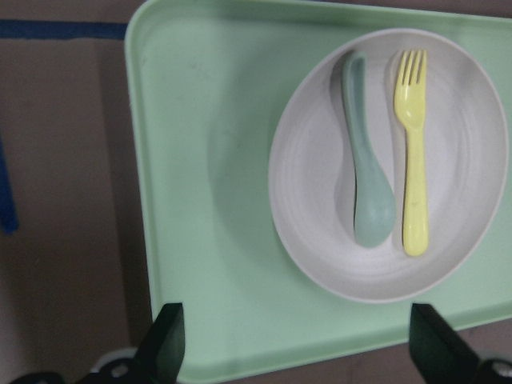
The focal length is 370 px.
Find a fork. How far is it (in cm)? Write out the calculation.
Location: (411, 78)
Edges: (410, 50), (412, 255)
Apparent size = sqrt((412 - 410)^2 + (255 - 50)^2) = 205 px
True size: about 16.4 cm
Depth = focal length * true size / apparent size = 370 * 16.4 / 205 = 29.6 cm
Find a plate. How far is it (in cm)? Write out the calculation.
Location: (312, 180)
Edges: (388, 30), (388, 301)
Apparent size = 301 - 30 = 271 px
True size: about 20.8 cm
Depth = focal length * true size / apparent size = 370 * 20.8 / 271 = 28.4 cm
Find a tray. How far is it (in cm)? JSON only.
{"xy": [218, 67], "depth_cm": 25.7}
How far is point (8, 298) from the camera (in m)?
0.251
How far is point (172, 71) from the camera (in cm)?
25.0
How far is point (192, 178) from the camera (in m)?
0.267
